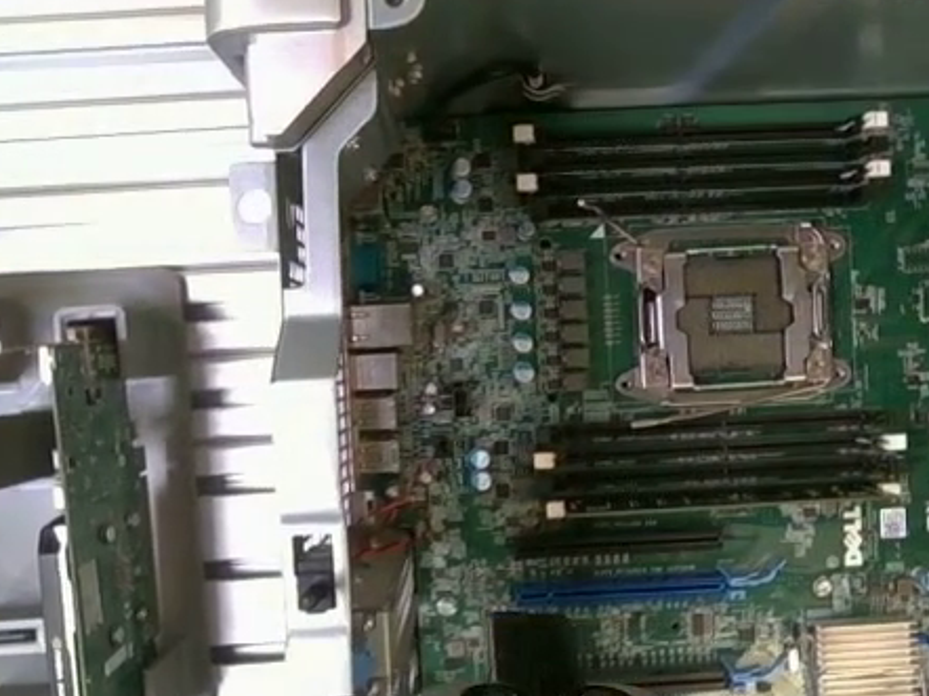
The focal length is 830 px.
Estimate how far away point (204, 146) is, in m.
0.376
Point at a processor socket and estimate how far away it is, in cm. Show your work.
Location: (732, 299)
Edge pixels: (637, 319), (828, 313)
Span in the image = √((828 - 637)² + (319 - 313)²) = 191 px
Real span ≈ 8.2 cm
Depth = focal length · real span / span in the image = 830 · 8.2 / 191 = 35.6 cm
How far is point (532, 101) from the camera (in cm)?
34.5
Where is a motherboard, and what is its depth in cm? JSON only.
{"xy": [700, 373], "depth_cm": 35.6}
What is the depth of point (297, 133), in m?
0.219
